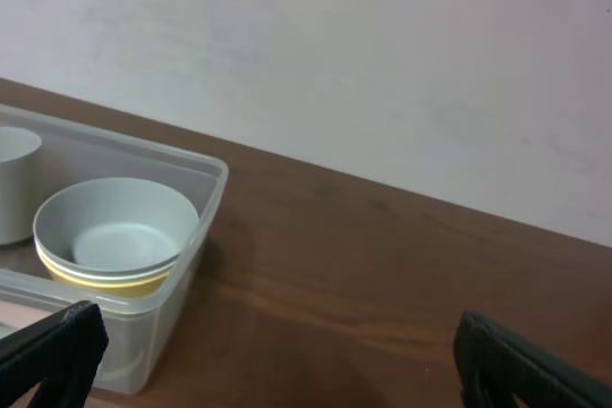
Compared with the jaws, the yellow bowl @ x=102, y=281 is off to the left.
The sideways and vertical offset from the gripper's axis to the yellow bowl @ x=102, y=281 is 113 mm to the left and 75 mm down.
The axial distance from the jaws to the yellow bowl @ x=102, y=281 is 123 mm.
